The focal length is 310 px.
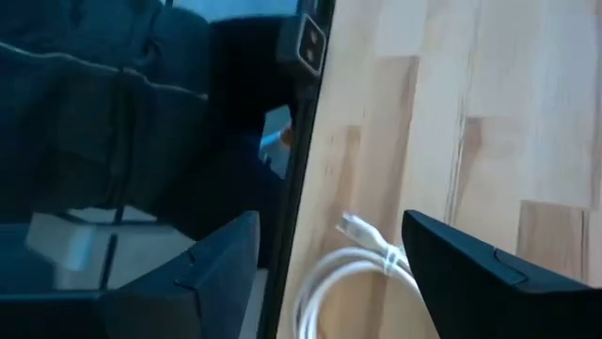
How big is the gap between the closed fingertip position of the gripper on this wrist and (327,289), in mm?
176

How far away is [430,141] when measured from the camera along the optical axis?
26.2 centimetres

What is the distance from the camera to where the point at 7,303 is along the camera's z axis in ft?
0.113

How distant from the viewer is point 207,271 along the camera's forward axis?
0.064m

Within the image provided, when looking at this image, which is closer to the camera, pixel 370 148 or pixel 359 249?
pixel 359 249

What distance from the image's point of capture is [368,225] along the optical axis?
0.848ft

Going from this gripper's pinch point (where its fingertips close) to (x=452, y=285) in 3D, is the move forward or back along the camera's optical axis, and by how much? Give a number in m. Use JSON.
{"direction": "back", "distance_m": 0.033}

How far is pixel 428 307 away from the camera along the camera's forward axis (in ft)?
0.292

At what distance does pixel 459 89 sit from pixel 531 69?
52 mm

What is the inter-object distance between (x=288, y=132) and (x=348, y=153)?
7.3 cm

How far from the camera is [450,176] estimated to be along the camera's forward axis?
0.251 m

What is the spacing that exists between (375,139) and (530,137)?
120 mm

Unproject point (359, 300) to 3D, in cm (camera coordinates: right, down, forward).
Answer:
(4.6, 11.6, 26.8)

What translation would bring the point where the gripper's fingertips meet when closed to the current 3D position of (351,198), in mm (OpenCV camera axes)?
(30, 8, 176)

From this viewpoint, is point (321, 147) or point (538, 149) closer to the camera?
point (538, 149)

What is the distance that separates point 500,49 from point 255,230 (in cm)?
26.0

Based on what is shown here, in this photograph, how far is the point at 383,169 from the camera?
0.907ft

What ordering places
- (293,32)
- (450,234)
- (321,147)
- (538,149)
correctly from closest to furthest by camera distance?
1. (450,234)
2. (538,149)
3. (293,32)
4. (321,147)

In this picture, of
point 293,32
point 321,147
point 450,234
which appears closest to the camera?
point 450,234

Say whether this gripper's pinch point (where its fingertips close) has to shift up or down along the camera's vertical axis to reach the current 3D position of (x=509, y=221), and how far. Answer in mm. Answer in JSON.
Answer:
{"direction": "down", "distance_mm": 21}

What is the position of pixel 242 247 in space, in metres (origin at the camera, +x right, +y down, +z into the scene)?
(-0.018, 0.021, 0.083)

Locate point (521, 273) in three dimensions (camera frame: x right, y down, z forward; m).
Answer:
(0.044, 0.021, 0.062)

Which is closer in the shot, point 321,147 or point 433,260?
point 433,260

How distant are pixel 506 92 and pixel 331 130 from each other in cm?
15.1

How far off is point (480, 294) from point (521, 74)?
240mm

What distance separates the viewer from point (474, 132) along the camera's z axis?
248 millimetres

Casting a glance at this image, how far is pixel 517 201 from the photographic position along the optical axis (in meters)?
0.228
